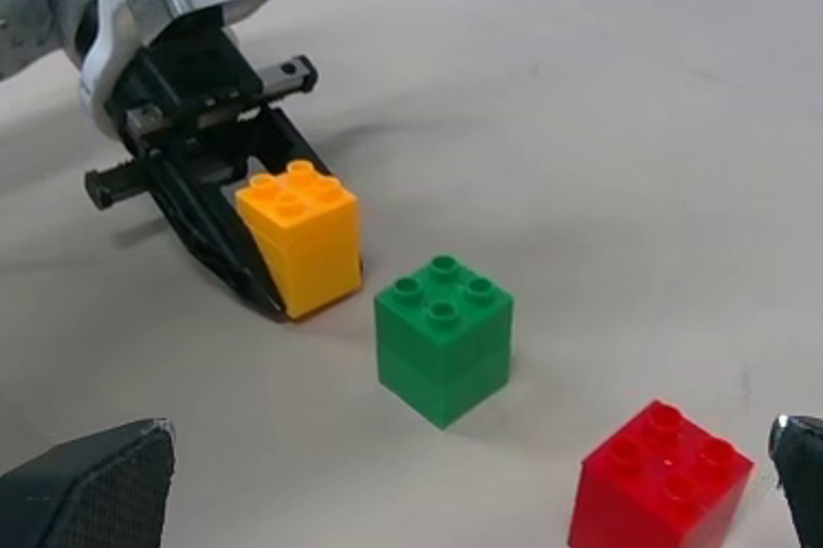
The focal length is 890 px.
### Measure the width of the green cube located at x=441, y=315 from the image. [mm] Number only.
49

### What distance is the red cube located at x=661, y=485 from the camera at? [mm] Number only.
204

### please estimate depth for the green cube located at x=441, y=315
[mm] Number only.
250

